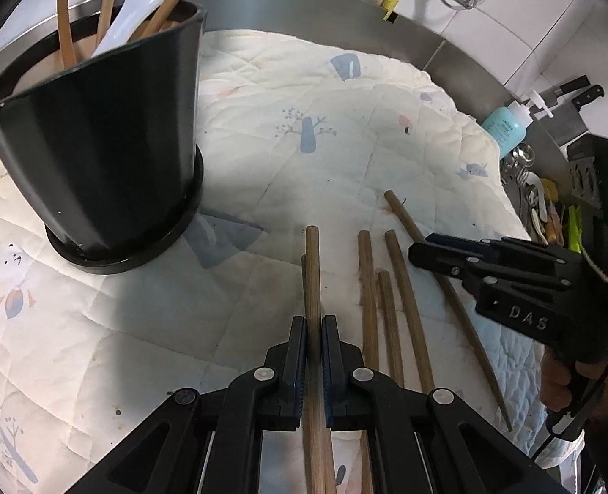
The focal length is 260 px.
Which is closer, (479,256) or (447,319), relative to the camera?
(479,256)

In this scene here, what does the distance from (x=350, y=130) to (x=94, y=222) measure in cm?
21.6

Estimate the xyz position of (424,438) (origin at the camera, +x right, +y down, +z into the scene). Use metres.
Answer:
(0.037, 0.059, 0.058)

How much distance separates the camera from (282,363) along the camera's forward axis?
9.0cm

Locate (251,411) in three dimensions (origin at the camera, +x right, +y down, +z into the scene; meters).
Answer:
(-0.015, 0.046, 0.062)

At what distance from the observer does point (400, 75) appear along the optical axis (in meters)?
0.31

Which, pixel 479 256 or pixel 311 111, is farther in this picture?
pixel 311 111

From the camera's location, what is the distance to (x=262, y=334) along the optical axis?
125 millimetres

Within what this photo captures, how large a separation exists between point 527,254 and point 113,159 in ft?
0.75

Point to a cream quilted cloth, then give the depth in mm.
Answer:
(273, 101), 211 mm

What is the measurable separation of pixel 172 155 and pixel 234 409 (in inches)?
3.86

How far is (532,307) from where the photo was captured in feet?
0.25

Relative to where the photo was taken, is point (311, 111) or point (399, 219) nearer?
point (399, 219)

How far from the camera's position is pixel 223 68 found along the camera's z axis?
19.3cm

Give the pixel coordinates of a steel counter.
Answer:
(298, 7)

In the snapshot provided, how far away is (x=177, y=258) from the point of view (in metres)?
0.13

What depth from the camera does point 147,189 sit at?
0.306 feet

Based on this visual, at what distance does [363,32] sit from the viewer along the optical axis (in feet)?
0.84

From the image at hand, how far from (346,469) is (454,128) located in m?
0.40
